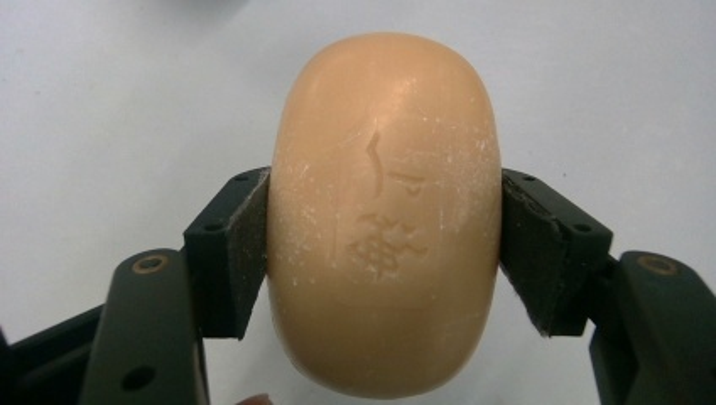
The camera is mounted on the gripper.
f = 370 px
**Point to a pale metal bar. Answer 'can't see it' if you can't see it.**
can't see it

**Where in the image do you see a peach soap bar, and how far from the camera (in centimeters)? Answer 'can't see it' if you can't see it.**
(384,220), 7.4 cm

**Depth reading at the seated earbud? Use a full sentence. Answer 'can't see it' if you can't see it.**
can't see it

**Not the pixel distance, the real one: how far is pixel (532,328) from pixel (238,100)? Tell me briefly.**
Straight-line distance, pixel (532,328) to pixel (238,100): 17.2 cm.

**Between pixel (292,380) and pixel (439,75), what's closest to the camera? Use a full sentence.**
The nearer to the camera, of pixel (292,380) and pixel (439,75), is pixel (439,75).

